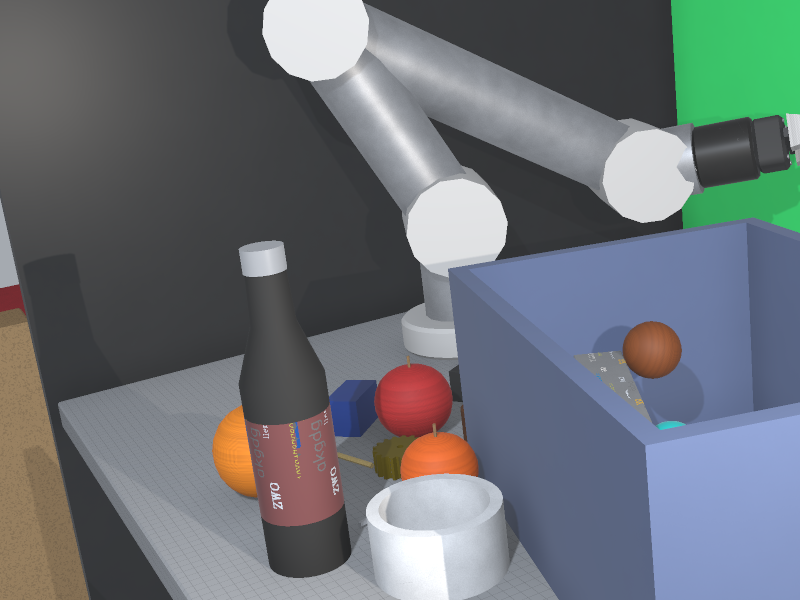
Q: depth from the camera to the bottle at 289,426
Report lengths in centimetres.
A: 73.4 centimeters
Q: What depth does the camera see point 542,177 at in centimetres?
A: 142.7 centimeters
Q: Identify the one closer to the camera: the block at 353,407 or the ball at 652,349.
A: The ball
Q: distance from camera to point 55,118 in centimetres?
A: 114.0 centimeters
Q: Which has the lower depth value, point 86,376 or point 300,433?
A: Point 300,433
